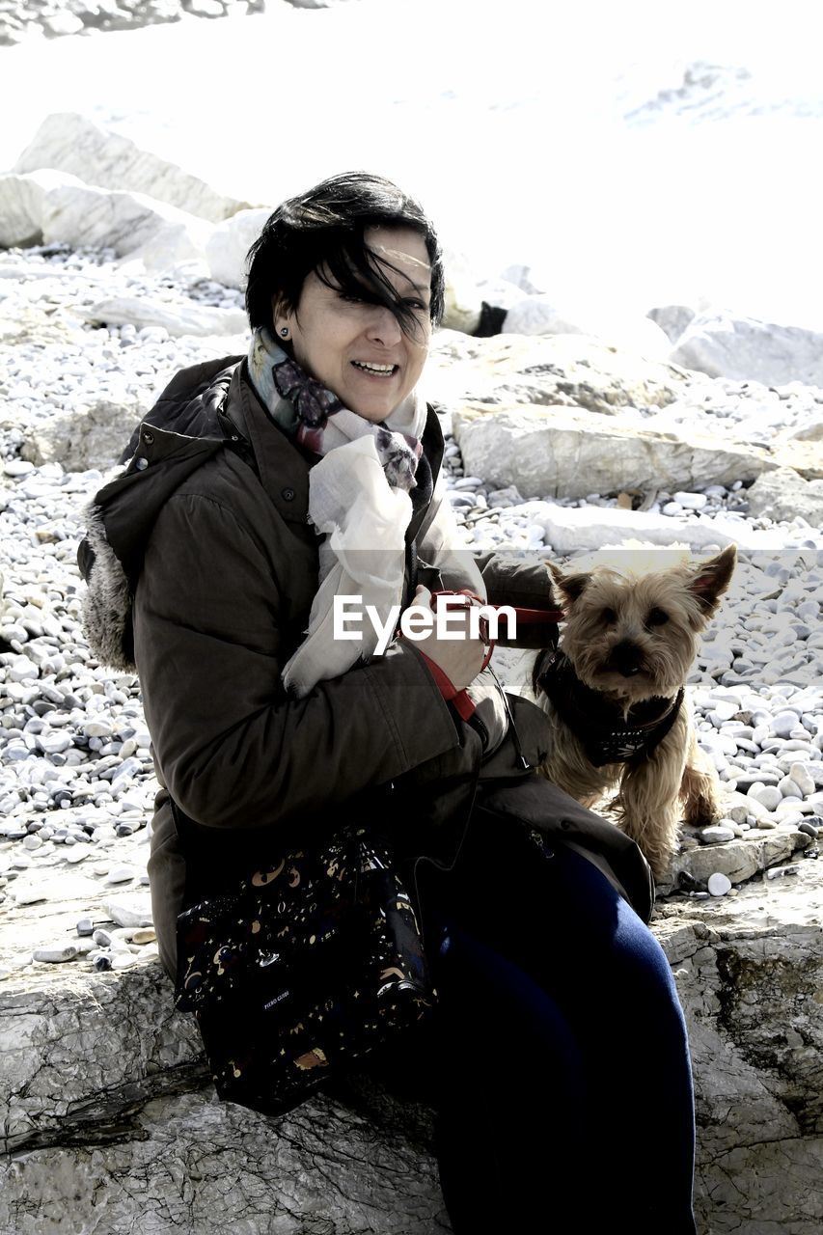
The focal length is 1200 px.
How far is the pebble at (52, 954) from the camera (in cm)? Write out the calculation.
Edges: (32, 957), (78, 951)
True size ≈ 11.0 cm
Size in pixels = √((78 - 32)² + (957 - 951)²) = 46 px
Distance = focal length × true size / size in pixels = 1200 × 11.0 / 46 = 287.0 cm
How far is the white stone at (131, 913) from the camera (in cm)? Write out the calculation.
Edges: (104, 909), (151, 909)
True size ≈ 12.2 cm
Size in pixels = 151 - 104 = 47 px
Distance = focal length × true size / size in pixels = 1200 × 12.2 / 47 = 311.5 cm
